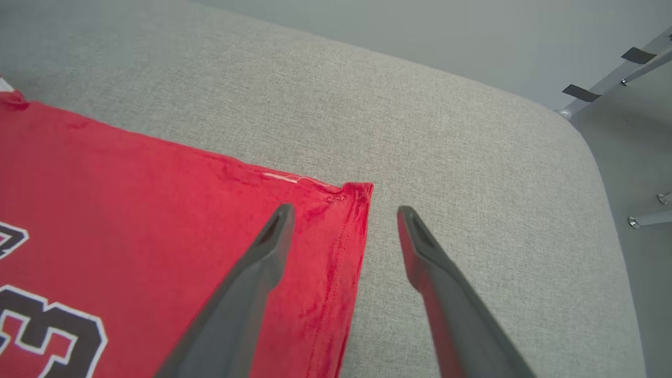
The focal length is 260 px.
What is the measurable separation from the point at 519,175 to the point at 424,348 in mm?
192

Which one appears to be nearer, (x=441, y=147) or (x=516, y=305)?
(x=516, y=305)

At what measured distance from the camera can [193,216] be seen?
178mm

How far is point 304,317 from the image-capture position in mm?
168

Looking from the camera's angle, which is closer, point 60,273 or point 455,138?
point 60,273

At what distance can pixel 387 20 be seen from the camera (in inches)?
17.59

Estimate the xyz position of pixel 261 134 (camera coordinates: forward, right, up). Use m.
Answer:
(0.218, -0.062, 0.046)

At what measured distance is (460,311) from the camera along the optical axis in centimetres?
6.7

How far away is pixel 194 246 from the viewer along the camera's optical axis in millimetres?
172

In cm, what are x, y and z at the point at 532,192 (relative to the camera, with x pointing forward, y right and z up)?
(24.9, 19.5, -0.4)

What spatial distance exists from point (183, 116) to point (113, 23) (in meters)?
0.155

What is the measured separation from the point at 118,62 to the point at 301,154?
0.191 meters

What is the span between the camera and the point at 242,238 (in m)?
0.180

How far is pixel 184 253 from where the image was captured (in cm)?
16.9

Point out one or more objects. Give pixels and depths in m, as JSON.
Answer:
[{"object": "red cloth", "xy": [131, 184], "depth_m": 0.180}]

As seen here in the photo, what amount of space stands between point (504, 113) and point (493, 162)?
8.7 centimetres

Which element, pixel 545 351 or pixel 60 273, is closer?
pixel 60 273

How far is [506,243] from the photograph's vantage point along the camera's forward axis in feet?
0.719
